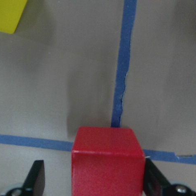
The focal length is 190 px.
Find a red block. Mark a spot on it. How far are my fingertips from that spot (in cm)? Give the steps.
Where the fingertips would meet: pixel (91, 166), depth ≈ 16.0 cm
Red block: pixel (107, 161), depth ≈ 13.0 cm
Forward = object depth - fingertip depth = 13.0 - 16.0 = -3.0 cm
Right of the fingertips ≈ 0.9 cm
Down from the fingertips ≈ -1.4 cm
Total distance = sqrt(forward^2 + right^2 + down^2) = sqrt((-3.0)^2 + 0.9^2 + (-1.4)^2) = 3.4 cm
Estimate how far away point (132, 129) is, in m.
0.171
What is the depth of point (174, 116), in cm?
16.6
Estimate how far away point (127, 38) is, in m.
0.158
